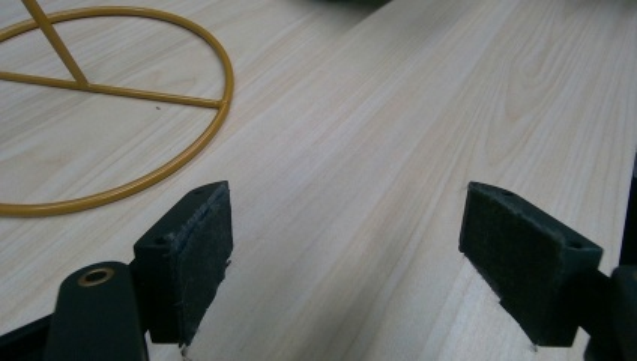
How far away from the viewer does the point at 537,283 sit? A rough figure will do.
It's about 0.07 meters away.

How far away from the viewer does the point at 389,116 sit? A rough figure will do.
It's about 0.19 meters away.

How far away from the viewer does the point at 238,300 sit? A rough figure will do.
It's about 0.13 meters away.

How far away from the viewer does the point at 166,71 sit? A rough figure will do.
It's about 0.20 meters away.

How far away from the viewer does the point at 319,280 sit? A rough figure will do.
It's about 0.14 meters away.

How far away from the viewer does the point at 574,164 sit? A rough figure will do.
It's about 0.18 meters away.

